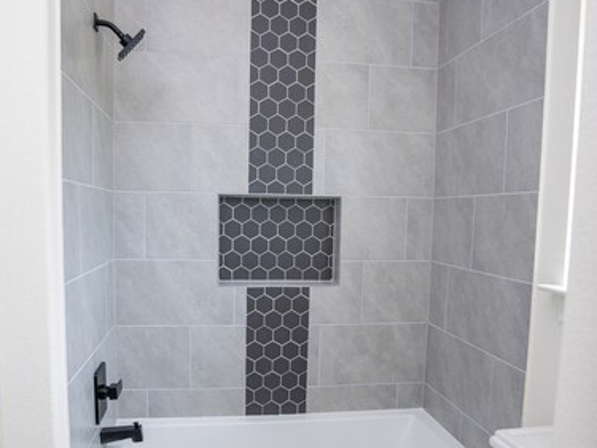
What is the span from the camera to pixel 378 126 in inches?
90.7

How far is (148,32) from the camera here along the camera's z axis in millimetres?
2123

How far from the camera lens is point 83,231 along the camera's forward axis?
151 centimetres

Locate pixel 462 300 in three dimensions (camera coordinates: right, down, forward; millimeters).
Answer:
(697, 333, 2022)

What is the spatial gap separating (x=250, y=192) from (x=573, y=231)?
5.36 ft

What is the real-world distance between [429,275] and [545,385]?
96 cm

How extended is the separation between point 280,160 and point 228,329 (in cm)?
83

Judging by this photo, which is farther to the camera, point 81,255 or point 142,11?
point 142,11

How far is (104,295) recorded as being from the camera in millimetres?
1825

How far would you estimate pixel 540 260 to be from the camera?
1422 mm

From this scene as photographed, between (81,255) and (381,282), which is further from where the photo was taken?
(381,282)

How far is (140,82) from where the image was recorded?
6.91 feet

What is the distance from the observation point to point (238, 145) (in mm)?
2193

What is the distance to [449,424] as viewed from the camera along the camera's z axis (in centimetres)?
207

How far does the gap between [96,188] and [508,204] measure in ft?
4.93

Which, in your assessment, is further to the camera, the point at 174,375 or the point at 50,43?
the point at 174,375

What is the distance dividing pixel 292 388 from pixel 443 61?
1708 millimetres

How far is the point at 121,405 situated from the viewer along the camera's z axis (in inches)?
81.9

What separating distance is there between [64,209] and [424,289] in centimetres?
170

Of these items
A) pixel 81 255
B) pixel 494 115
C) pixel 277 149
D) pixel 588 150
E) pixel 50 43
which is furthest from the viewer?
pixel 277 149

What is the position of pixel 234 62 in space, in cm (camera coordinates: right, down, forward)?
(-30, -72, 220)

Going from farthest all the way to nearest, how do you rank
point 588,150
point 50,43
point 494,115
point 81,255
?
1. point 494,115
2. point 81,255
3. point 50,43
4. point 588,150

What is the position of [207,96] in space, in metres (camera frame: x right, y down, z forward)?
(-0.42, -0.57, 2.17)
